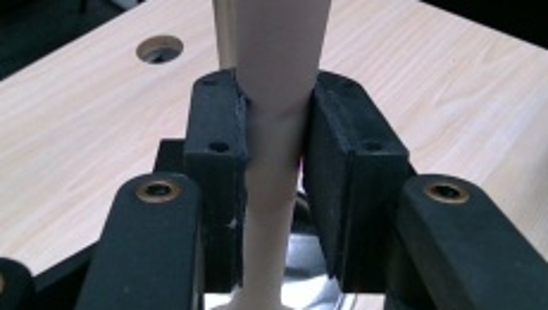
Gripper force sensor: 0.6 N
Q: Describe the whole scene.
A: Two black gripper jaws hold a pale, smooth upright object in the middle of the view. Behind them is a light wood-grain tabletop with a round hole towards the upper left, and something shiny sits below the jaws. Dark areas show beyond the table in the top corners.
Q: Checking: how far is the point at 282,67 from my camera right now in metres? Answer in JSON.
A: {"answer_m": 0.092}
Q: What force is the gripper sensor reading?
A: 0.6 N
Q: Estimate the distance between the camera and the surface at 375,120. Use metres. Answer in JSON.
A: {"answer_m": 0.091}
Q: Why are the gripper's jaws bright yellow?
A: They aren't yellow; they're black.
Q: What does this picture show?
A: A black two-jawed gripper is closed around a pale, upright object above a light wood-grain surface.
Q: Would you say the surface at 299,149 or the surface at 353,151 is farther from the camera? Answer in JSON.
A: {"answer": "surface at 299,149"}
